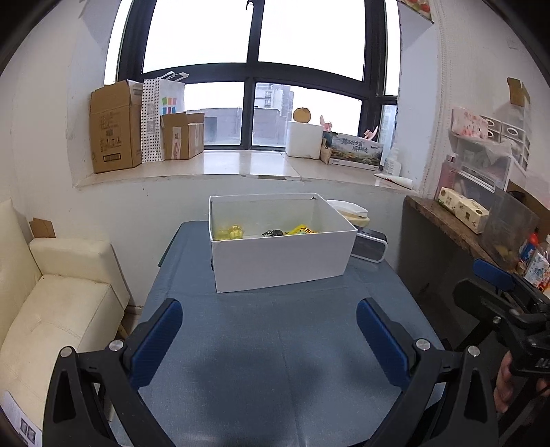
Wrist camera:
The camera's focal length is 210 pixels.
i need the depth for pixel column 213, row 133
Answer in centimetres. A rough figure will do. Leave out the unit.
107
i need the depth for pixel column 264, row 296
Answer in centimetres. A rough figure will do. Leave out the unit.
40
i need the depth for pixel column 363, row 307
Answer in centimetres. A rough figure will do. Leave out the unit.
10
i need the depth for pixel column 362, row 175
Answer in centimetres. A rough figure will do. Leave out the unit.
83
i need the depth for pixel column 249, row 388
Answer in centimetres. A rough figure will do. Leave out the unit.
24
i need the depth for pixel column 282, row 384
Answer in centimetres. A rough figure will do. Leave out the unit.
25
